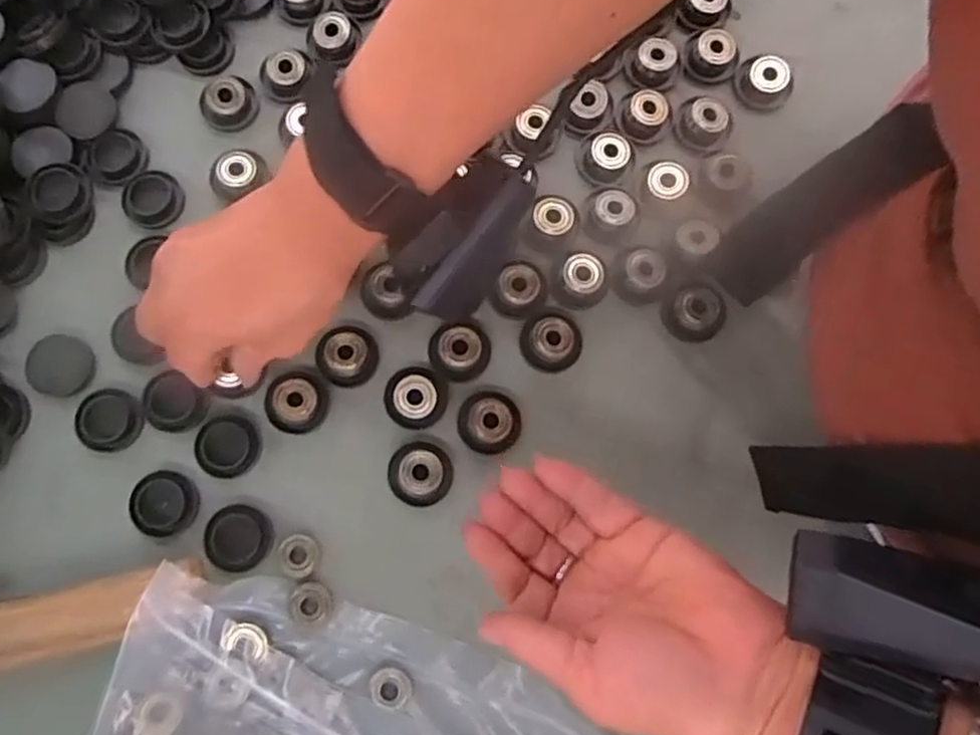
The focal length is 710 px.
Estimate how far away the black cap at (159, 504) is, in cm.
35.3
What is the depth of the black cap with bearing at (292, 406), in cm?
36.1
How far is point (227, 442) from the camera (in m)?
0.356
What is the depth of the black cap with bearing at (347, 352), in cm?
36.8
